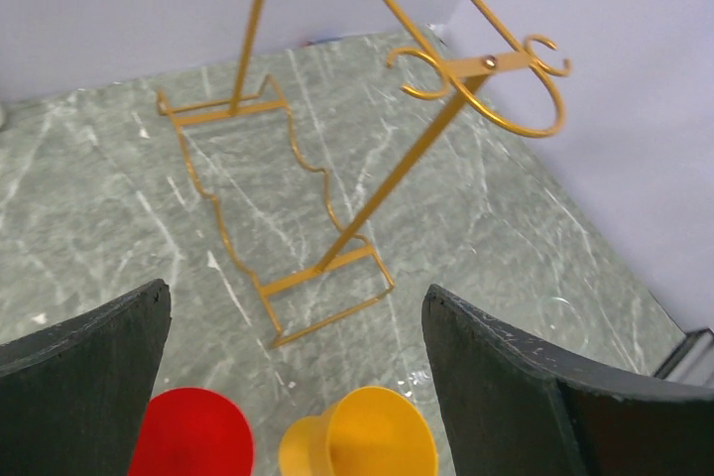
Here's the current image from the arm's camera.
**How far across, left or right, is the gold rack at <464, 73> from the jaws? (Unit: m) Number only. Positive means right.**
+0.085

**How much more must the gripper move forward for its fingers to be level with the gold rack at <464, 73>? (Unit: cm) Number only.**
13.2

